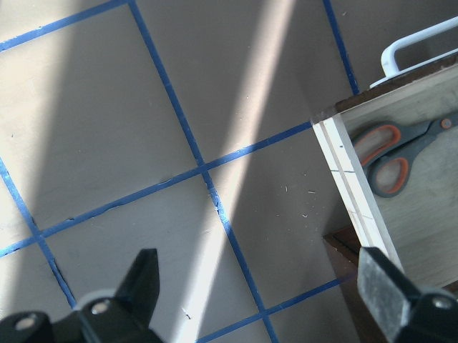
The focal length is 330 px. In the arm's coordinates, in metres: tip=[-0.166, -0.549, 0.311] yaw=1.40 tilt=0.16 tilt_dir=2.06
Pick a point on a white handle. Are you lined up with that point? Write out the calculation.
White handle: pixel (388, 62)
Going straight down, the gripper lands at: (220, 175)
Offset right in the image ≈ 0.159 m
Offset up in the image ≈ 0.123 m
Image right, in the arm's axes = (cos(yaw), sin(yaw)) = (cos(1.40), sin(1.40)) = (0.170, 0.985)
Image up, in the arm's axes = (-sin(yaw), cos(yaw)) = (-0.985, 0.170)
Move = offset right × image right + offset up × image up = 0.159 × (0.170, 0.985) + 0.123 × (-0.985, 0.170) = (-0.094, 0.178) m
Target = tip + move = (-0.166, -0.549) + (-0.094, 0.178) = (-0.260, -0.371) m
Distance to move = √((-0.094)² + 0.178²) = 0.201 m
Lined up (within 0.02 m)? 0.201 ≥ 0.02, so no
